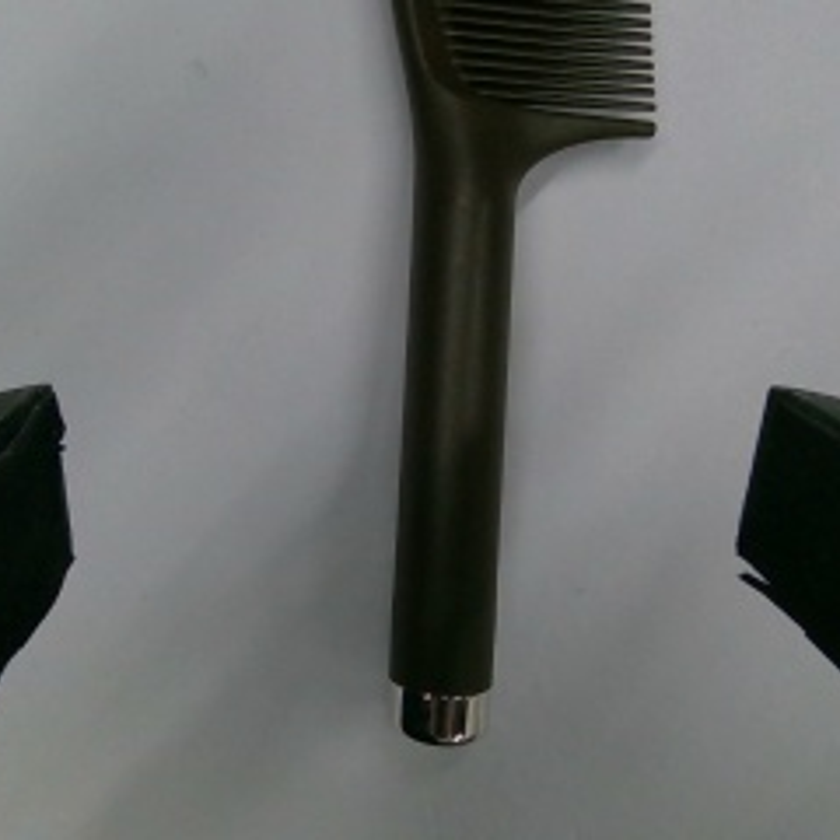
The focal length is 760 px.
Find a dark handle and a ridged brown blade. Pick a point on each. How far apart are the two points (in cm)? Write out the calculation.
Dark handle: pixel (463, 194), depth ≈ 13.5 cm
Ridged brown blade: pixel (551, 54), depth ≈ 14.1 cm
Offset in the image plane ≈ 3.3 cm
Depth offset = 14.1 - 13.5 = 0.6 cm
Distance = √(offset in the image plane² + depth offset²) = √(3.3² + 0.6²) = 3.4 cm
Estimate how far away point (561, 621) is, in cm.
15.3
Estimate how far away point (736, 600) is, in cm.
15.3
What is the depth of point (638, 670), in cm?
15.3
